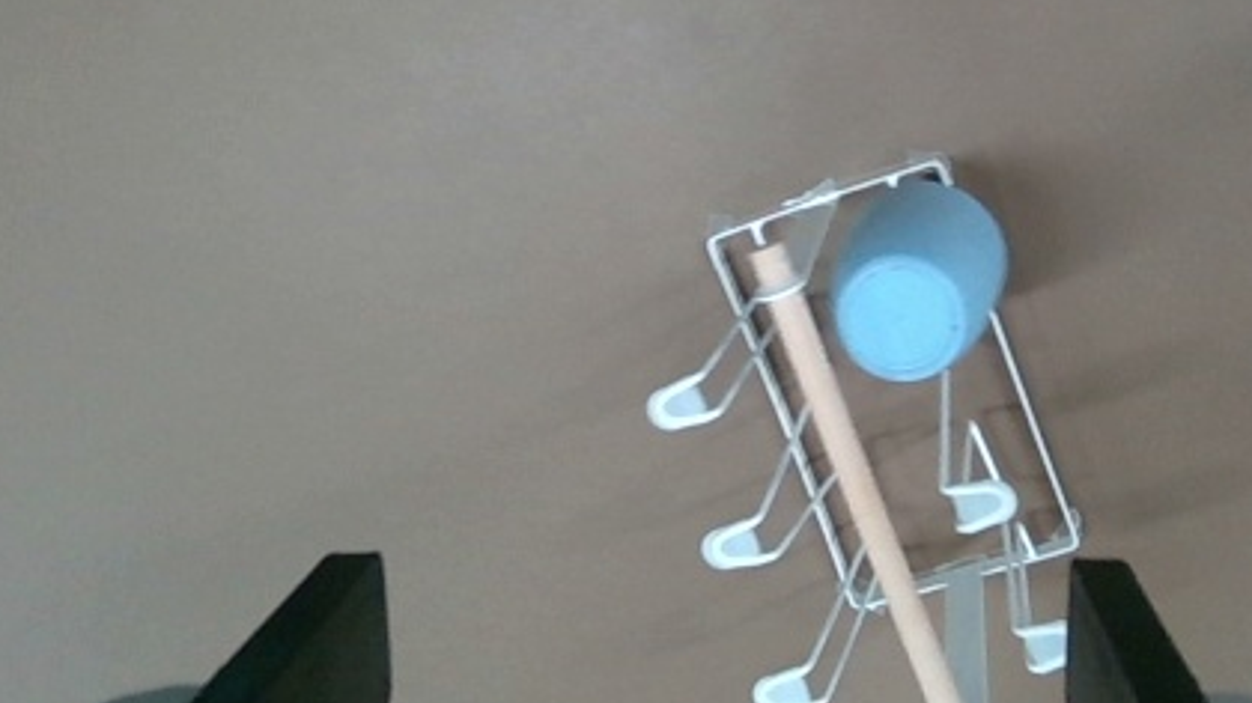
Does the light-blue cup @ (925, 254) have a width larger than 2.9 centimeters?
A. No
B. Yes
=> B
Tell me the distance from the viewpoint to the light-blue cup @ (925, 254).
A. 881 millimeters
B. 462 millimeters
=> B
